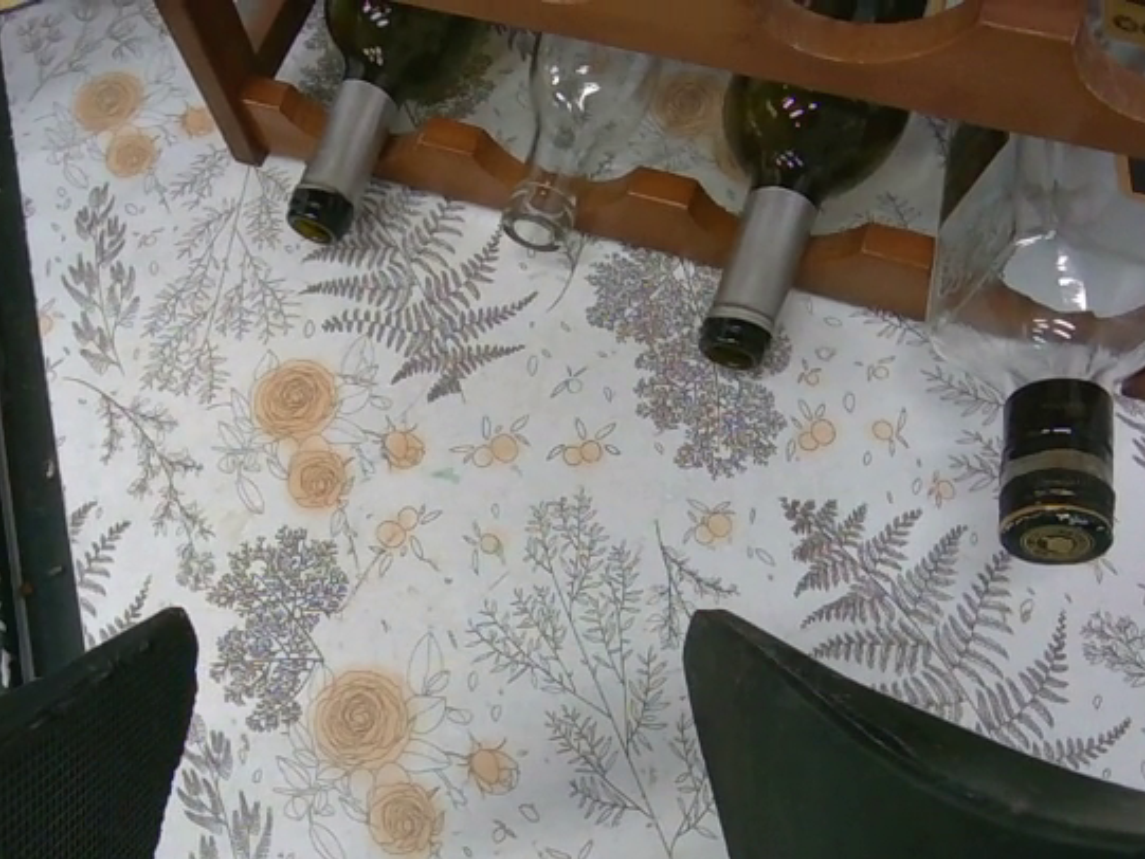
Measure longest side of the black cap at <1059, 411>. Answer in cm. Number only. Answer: 5.7
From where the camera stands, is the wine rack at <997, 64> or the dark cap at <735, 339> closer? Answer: wine rack
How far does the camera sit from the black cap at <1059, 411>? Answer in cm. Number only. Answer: 27.3
